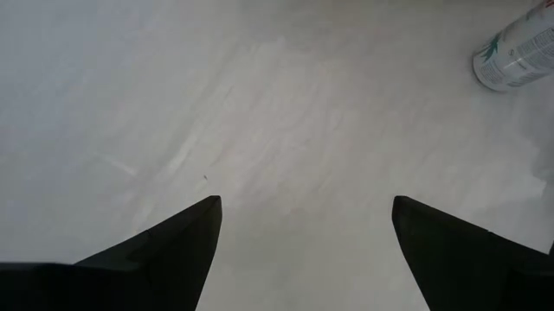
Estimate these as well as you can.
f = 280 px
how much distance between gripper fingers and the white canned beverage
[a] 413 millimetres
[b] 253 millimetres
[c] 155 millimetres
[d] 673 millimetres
[b] 253 millimetres
